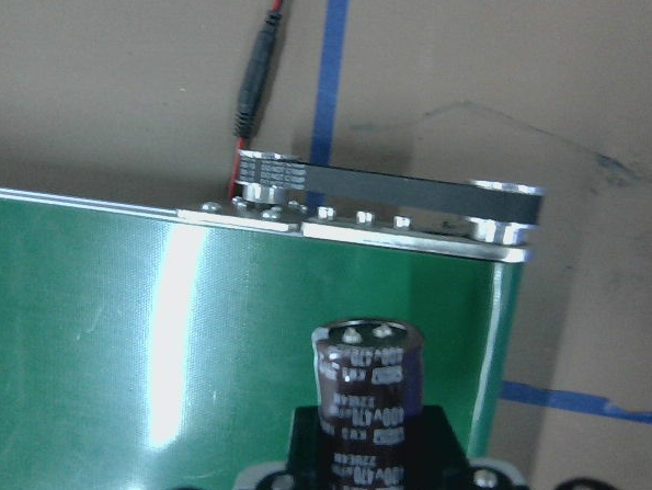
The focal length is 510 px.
line length the capacitor seen at (366, 398) to the spot at (23, 31) - 0.27 m.
the capacitor seen at (366, 398) z-depth - 0.13 m.
the spot at (419, 469) camera depth - 0.12 m.
the spot at (482, 249) depth (from camera) - 0.17 m.
camera-to-spot at (479, 98) distance - 0.23 m.
range delta the spot at (585, 259) minus the spot at (270, 478) - 0.12 m.
